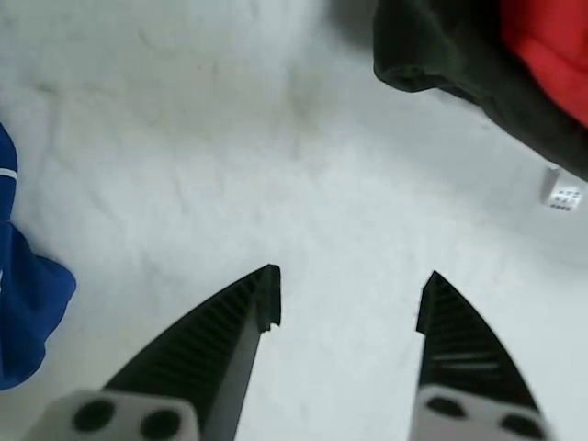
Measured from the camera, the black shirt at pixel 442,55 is 4.7 inches away.
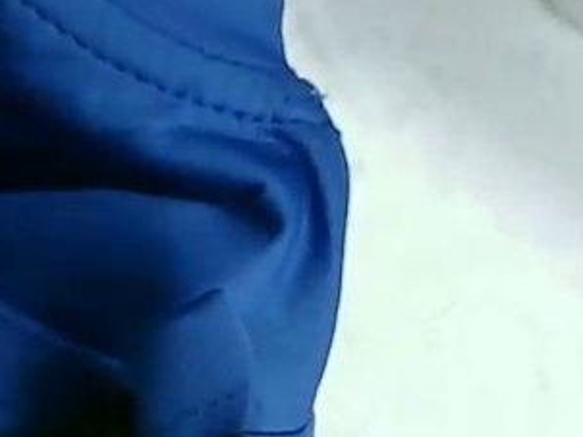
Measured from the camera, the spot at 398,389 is 6.9 inches away.
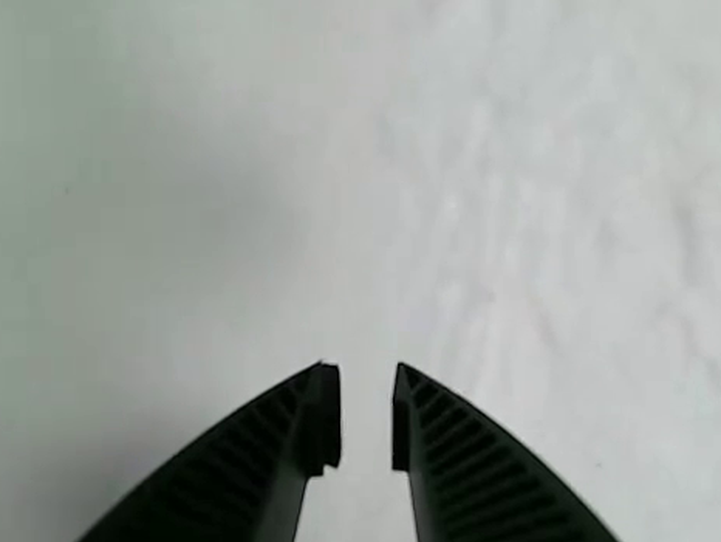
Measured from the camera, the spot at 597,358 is 7.4 inches away.
